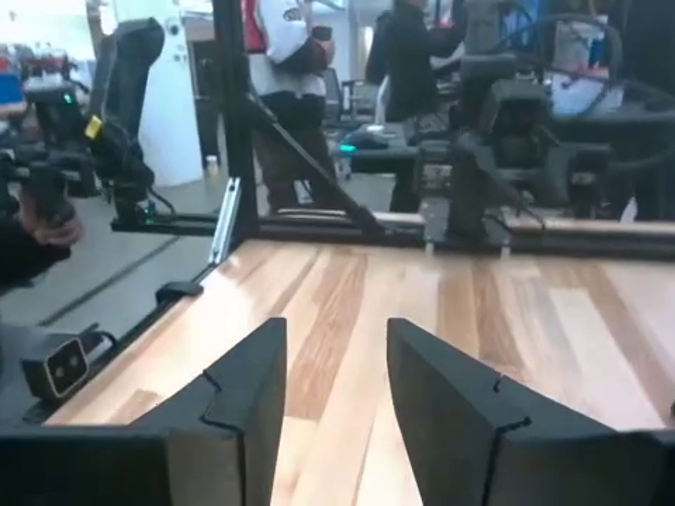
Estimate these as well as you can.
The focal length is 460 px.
Question: the depth at the table near x=335, y=323? Answer in inches. A rough figure will do.
Answer: 21 in

Question: Which is farther from the spot the photo was taken from, the surface at x=404, y=186 or the surface at x=155, y=31?
Answer: the surface at x=404, y=186

Question: If I'm looking through this camera, how far away is the surface at x=130, y=148? Answer in inches. A rough figure will do.
Answer: 32 in

Question: Does the surface at x=117, y=211 lie beyond 20 in of the camera? Write 1 for yes and 0 for no.
Answer: 1

Question: Please tell me the depth of the surface at x=170, y=156 as seen from the camera. Answer in inches. A rough figure will do.
Answer: 130 in

Question: closer one? the surface at x=484, y=405 / the surface at x=571, y=322
Answer: the surface at x=484, y=405

